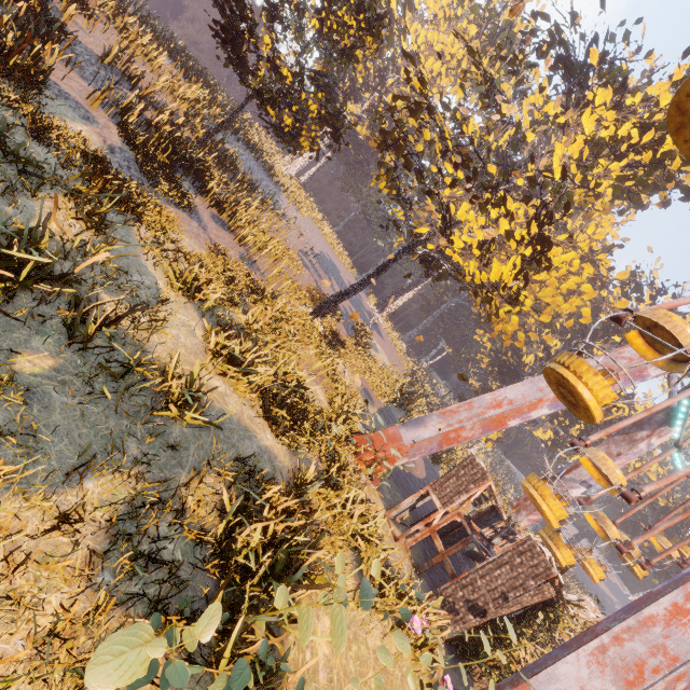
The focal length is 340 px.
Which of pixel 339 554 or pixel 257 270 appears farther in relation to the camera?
pixel 257 270

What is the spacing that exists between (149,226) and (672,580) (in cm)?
1793

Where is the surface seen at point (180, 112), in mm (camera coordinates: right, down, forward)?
(-10276, -14521, 21562)

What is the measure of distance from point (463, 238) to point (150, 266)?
41.7 feet

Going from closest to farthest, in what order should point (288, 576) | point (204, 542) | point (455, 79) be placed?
point (204, 542) → point (288, 576) → point (455, 79)

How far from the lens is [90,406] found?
211 inches

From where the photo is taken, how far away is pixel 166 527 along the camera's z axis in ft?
16.9

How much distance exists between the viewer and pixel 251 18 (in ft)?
49.1

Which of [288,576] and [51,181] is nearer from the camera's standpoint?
[288,576]

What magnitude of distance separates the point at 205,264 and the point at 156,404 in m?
7.87

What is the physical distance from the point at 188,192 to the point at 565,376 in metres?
15.4

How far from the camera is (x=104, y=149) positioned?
10664 millimetres

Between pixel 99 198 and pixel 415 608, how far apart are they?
13.0 m

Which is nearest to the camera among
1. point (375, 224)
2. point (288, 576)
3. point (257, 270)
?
point (288, 576)

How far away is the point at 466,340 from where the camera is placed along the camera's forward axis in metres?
66.1

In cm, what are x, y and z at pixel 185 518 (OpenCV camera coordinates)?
(-250, 272, 543)

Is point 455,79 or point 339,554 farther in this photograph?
point 455,79

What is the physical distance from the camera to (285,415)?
973 centimetres

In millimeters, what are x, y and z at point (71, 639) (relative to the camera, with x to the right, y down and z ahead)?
(-2811, 3033, 3549)

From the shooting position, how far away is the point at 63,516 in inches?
164

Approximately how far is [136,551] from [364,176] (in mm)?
67374

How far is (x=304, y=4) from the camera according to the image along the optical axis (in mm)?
16734

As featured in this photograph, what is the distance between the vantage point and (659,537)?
67.1ft
